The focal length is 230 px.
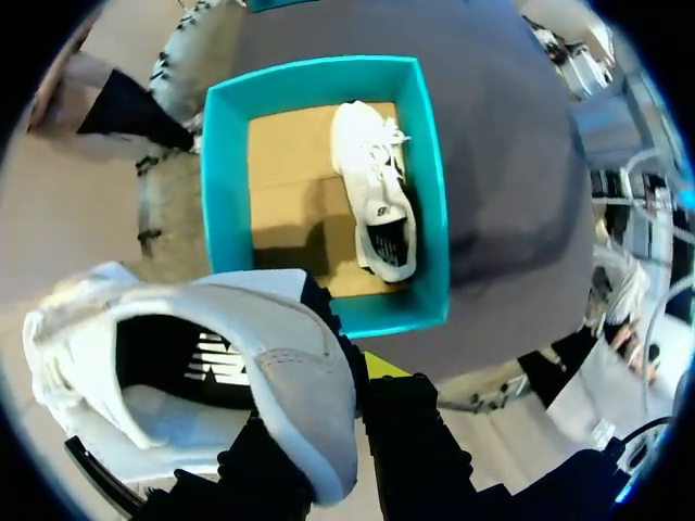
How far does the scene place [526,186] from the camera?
371mm

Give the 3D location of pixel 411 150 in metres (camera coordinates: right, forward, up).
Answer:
(0.102, 0.317, 0.181)

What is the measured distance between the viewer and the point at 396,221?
0.337 meters

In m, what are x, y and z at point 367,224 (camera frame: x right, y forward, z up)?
(0.030, 0.308, 0.057)

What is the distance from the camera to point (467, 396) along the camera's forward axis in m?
1.349

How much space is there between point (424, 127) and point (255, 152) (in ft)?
0.948

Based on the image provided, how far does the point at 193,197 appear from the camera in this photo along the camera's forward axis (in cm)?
112.7

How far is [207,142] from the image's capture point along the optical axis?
0.235m

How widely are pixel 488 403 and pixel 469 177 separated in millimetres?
1892

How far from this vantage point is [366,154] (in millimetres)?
286

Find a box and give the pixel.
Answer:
[316, 71]

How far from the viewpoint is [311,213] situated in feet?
1.255

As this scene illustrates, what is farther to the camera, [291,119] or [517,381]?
[517,381]

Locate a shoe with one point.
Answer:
(273,350)

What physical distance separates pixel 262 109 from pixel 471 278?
0.508m

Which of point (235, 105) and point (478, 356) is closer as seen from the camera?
point (235, 105)

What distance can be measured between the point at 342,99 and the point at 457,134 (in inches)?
9.01

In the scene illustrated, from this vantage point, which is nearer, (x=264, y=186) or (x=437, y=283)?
(x=437, y=283)

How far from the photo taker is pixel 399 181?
29.8 centimetres
